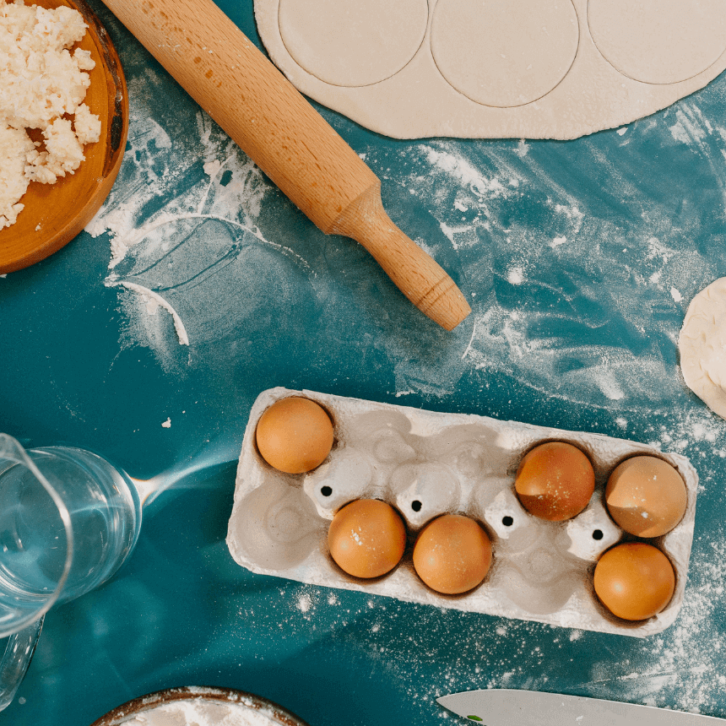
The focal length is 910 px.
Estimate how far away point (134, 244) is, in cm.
52.2
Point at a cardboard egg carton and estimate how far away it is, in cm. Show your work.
Position in the image: (438, 488)
Endpoints: (241, 475), (688, 553)
Span in pixels = √((688 − 241)² + (553 − 475)²) = 454 px
True span ≈ 23.3 cm
Depth = focal length × true span / span in pixels = 910 × 23.3 / 454 = 46.7 cm
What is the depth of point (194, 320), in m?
0.524
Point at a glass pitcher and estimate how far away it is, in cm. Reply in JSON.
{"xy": [6, 551], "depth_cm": 46.6}
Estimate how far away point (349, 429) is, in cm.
47.6
